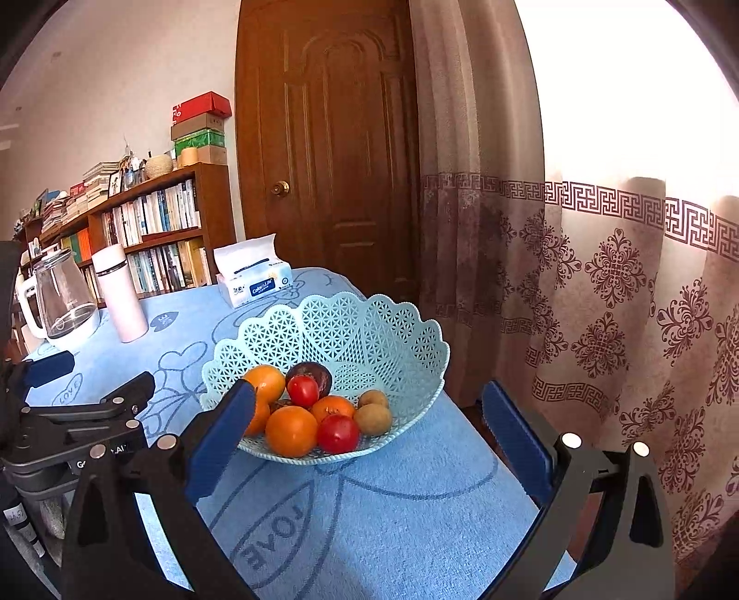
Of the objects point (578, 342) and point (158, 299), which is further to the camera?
point (158, 299)

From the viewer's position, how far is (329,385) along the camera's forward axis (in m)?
0.245

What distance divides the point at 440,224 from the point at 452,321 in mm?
305

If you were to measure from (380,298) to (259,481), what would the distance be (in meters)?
0.218

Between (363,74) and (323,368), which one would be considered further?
(363,74)

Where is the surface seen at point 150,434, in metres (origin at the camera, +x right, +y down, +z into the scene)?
(-0.211, 0.129, 0.196)

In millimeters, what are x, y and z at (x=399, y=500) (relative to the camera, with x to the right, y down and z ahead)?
(22, 130, 152)

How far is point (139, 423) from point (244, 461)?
0.395ft

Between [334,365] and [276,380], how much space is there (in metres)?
0.082

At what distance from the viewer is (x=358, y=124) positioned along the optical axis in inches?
39.92

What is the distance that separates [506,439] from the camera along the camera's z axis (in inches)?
3.26

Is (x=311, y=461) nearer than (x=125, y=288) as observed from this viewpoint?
Yes

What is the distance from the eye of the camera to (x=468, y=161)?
2.179ft

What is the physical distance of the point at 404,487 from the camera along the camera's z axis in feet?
0.531

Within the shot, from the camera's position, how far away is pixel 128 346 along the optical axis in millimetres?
343

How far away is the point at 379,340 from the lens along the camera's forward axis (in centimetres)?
30.2

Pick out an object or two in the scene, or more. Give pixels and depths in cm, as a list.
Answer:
- dark purple fruit [319,372]: 24.6 cm
- pale blue lattice fruit basket [351,333]: 31.8 cm
- patterned curtain [601,300]: 39.2 cm

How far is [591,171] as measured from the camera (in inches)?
12.72
